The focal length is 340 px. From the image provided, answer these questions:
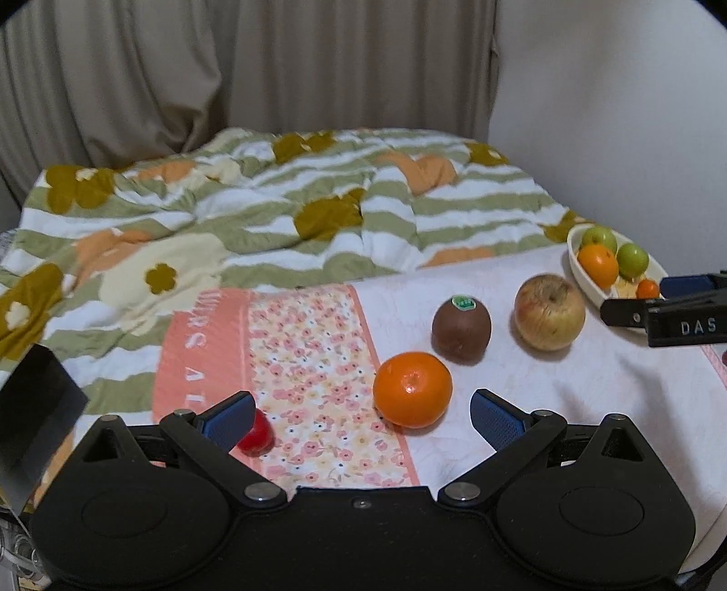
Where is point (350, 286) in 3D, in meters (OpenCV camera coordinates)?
(-0.014, -0.032, 0.355)

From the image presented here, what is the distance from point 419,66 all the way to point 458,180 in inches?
27.14

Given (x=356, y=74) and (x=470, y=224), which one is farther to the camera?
(x=356, y=74)

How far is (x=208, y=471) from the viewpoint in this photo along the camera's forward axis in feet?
0.220

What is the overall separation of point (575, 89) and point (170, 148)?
4.772 ft

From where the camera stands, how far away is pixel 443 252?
2.147 ft

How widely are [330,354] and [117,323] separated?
504 mm

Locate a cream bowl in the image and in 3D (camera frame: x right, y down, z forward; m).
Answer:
(586,277), at (0.256, -0.045, 0.328)

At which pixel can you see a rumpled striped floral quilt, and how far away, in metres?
(254,213), 0.732 metres

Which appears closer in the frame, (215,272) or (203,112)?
(215,272)

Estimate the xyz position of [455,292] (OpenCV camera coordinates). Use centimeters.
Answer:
(9.8, -2.6, 34.9)

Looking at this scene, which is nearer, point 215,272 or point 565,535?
point 565,535

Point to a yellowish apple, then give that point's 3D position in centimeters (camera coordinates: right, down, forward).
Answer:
[548, 312], at (16.2, -0.4, 26.6)

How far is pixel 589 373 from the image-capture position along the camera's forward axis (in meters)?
0.284

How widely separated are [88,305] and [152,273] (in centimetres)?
16.3

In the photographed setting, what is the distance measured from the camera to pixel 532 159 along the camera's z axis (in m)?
1.088

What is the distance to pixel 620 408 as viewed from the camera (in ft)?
0.840

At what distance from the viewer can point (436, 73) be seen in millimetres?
1168

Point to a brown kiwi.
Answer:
[461, 328]

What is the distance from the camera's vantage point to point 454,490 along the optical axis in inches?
2.44

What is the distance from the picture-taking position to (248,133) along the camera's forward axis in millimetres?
1061

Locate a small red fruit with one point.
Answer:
(255, 437)
